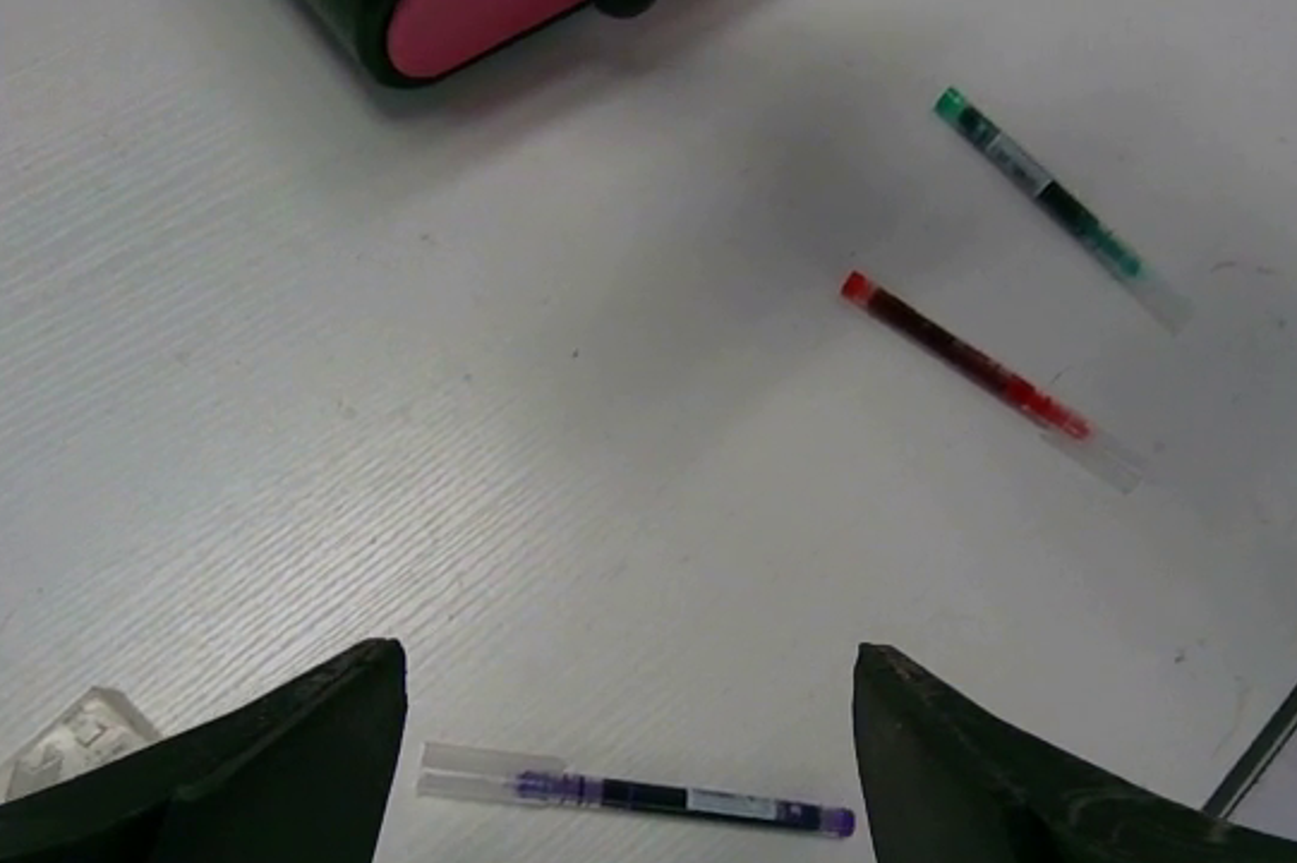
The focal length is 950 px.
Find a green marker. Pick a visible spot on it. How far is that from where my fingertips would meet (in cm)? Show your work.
Where the fingertips would meet: at (624, 664), depth ≈ 14.9 cm
Green marker: at (1163, 303), depth ≈ 40.5 cm
Ahead = object depth − fingertip depth = 40.5 − 14.9 = 25.6 cm
Right of the fingertips ≈ 22.5 cm
Down from the fingertips ≈ -12.7 cm
Total distance = √(ahead² + right² + down²) = √(25.6² + 22.5² + (-12.7)²) = 36.4 cm
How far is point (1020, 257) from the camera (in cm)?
39.1
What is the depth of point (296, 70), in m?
0.331
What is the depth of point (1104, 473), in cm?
37.6
